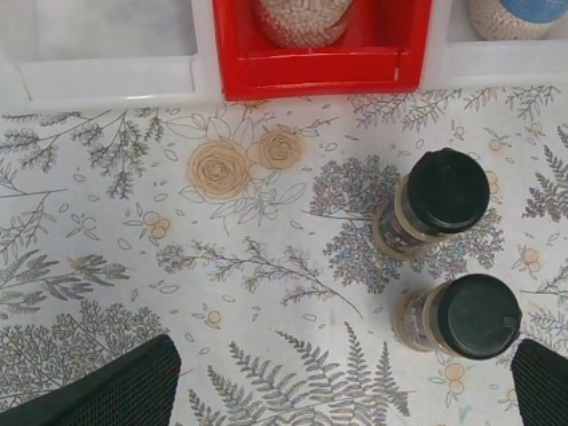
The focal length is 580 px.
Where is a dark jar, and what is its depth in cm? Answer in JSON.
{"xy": [457, 319], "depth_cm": 26.7}
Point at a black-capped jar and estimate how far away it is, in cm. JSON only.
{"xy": [437, 206], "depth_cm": 27.2}
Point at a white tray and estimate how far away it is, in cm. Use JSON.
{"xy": [91, 16], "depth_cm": 36.0}
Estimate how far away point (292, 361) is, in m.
0.358
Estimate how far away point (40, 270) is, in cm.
34.1
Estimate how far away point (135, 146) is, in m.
0.358
